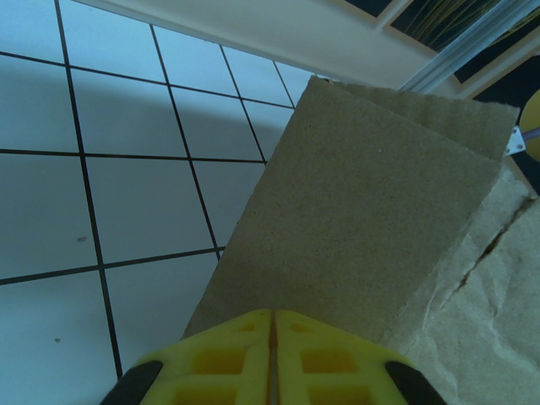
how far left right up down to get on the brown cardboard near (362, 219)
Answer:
Right 2.3 cm; up 3.0 cm.
